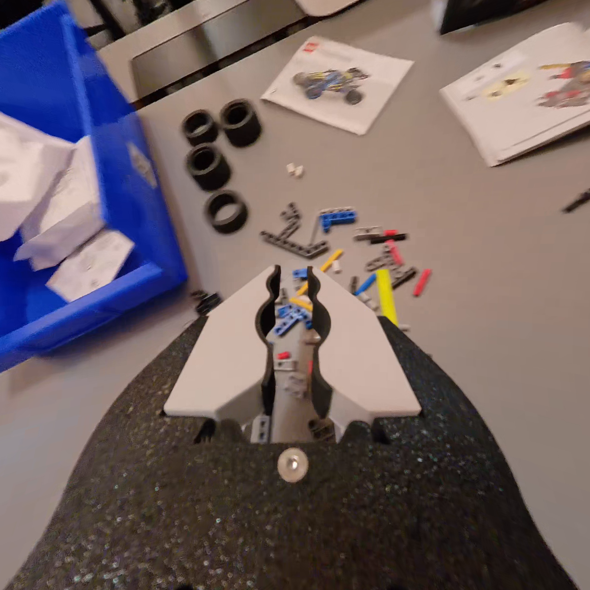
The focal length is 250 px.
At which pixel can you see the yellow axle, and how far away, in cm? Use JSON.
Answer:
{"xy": [386, 296], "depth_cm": 19.4}

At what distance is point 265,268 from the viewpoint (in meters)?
0.231

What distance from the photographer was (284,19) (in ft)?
1.064

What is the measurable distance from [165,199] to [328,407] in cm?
29.3

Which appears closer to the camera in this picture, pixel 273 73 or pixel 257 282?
pixel 257 282

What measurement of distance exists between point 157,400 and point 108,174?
0.176 metres

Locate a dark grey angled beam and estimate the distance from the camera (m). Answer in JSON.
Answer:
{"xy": [293, 246], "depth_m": 0.227}

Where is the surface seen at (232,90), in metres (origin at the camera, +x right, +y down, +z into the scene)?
(-0.077, -0.253, 0.306)

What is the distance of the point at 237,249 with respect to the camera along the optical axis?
0.242 metres

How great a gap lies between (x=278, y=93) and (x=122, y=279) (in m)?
0.262

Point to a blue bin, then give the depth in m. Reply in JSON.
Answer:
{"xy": [127, 191], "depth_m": 0.191}

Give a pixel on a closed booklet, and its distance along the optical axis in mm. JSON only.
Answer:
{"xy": [338, 86], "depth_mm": 271}

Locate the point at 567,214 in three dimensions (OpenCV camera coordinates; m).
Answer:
(0.211, -0.062, 0.192)

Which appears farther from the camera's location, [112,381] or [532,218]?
[112,381]

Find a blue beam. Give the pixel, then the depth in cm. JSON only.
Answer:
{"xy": [338, 218], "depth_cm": 22.1}

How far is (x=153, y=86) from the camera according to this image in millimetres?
339

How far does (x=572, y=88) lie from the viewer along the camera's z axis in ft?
0.660

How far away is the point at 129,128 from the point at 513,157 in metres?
0.367

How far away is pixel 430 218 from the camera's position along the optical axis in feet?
0.698

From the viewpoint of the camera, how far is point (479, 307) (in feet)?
0.611

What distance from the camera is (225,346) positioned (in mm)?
82

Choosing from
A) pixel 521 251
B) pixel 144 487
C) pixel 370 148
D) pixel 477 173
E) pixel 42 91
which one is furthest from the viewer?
pixel 42 91
